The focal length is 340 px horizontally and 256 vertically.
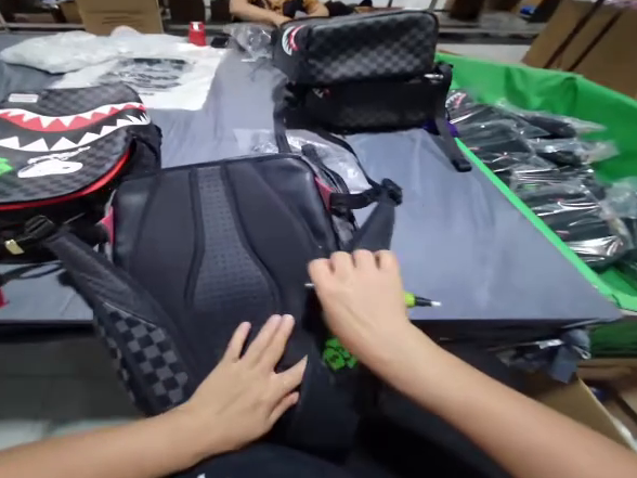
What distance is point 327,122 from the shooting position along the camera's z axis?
79.0 cm

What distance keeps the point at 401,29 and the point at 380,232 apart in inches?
22.09

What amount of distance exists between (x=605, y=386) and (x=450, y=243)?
2.967 feet

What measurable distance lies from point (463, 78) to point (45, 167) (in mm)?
2268

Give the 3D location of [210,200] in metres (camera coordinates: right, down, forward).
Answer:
(-0.149, -0.068, 0.448)

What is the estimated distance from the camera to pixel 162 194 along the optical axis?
0.438 metres

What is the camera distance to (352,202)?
0.459 m

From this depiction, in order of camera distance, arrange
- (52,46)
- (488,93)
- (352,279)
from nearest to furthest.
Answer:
1. (352,279)
2. (52,46)
3. (488,93)

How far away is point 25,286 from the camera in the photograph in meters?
0.473

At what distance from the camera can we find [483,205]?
72.8 centimetres

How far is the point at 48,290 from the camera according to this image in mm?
472

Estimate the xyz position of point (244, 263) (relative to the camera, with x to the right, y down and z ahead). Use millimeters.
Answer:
(-98, 40, 448)

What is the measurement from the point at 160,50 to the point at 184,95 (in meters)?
0.551

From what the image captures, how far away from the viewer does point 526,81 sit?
1959mm

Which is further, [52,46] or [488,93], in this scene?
[488,93]

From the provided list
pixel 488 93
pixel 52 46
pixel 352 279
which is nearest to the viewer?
pixel 352 279

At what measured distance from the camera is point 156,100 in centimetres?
87.8

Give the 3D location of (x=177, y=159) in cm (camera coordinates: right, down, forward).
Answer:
(-32.5, -23.9, 71.4)

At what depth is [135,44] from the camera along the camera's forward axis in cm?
111.6

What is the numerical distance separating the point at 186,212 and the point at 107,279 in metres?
0.145

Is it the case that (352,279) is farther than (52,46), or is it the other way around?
(52,46)

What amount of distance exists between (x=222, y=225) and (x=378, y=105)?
624 mm
